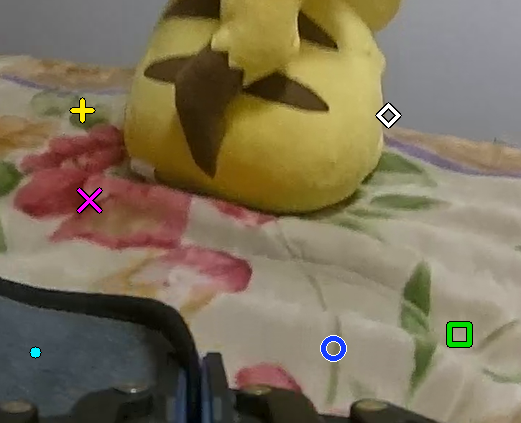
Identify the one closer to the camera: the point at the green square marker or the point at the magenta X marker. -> The point at the green square marker
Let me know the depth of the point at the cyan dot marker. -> About 161 mm
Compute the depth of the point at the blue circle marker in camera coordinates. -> About 310 mm
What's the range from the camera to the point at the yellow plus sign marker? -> About 610 mm
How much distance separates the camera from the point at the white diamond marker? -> About 1419 mm
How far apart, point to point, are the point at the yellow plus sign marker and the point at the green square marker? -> About 486 mm
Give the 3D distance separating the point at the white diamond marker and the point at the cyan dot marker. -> About 1364 mm
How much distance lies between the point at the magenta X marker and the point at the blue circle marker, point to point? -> About 229 mm
